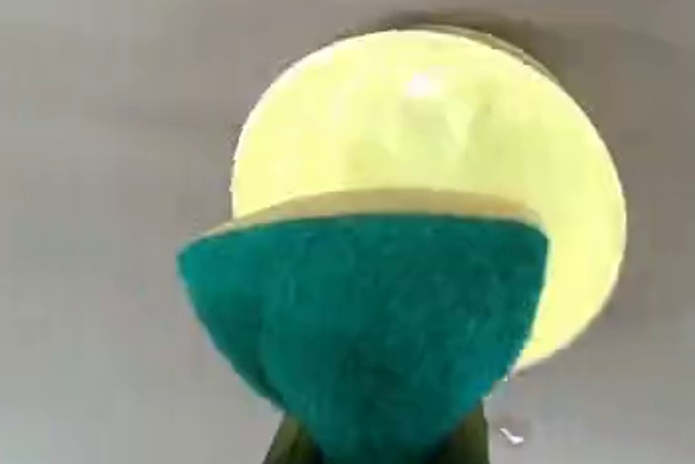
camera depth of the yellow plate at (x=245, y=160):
23.3 cm.
